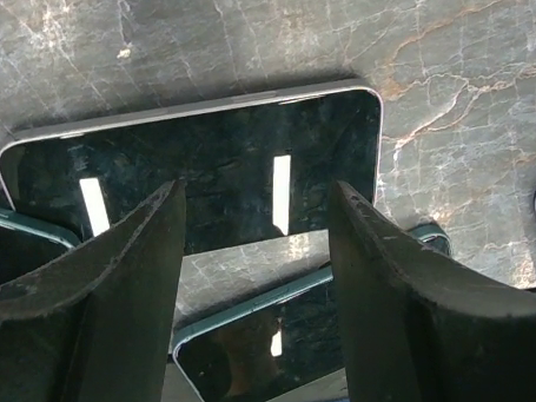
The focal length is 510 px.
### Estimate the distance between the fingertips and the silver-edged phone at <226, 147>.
Approx. 5.2 centimeters

